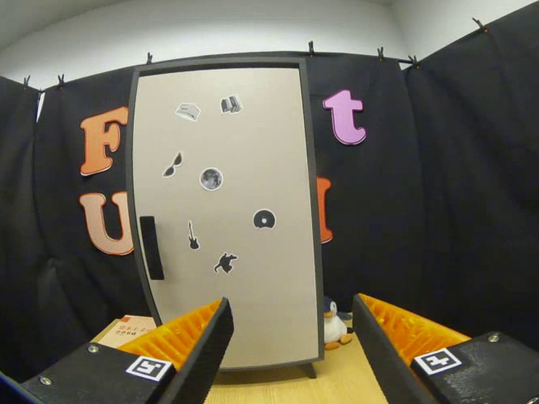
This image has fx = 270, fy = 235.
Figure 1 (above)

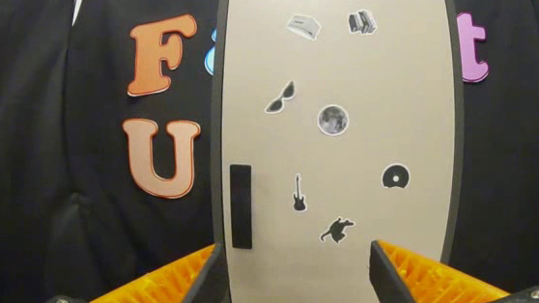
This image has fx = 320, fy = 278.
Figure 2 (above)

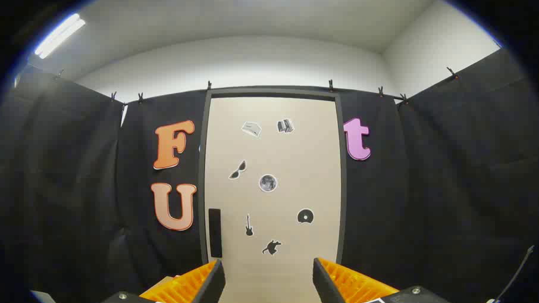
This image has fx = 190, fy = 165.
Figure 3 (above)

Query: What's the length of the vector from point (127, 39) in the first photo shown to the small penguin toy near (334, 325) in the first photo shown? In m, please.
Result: 2.043 m
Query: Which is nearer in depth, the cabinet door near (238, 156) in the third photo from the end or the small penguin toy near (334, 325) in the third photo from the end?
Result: the cabinet door
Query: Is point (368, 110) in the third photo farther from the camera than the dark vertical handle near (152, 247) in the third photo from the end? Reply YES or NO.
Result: YES
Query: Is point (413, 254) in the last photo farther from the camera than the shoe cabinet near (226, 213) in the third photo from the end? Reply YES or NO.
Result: YES
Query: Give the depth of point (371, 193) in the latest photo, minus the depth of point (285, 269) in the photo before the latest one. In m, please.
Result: 0.502 m
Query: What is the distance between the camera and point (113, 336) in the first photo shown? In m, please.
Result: 0.623 m
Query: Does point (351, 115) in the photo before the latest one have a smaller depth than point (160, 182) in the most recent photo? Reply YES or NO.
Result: YES
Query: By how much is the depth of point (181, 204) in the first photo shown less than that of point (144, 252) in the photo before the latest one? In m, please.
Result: 0.573 m
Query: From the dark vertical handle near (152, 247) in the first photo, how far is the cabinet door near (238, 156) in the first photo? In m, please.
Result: 0.256 m
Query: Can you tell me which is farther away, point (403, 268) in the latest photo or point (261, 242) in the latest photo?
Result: point (403, 268) in the latest photo
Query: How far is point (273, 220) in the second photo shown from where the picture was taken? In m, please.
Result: 0.451 m
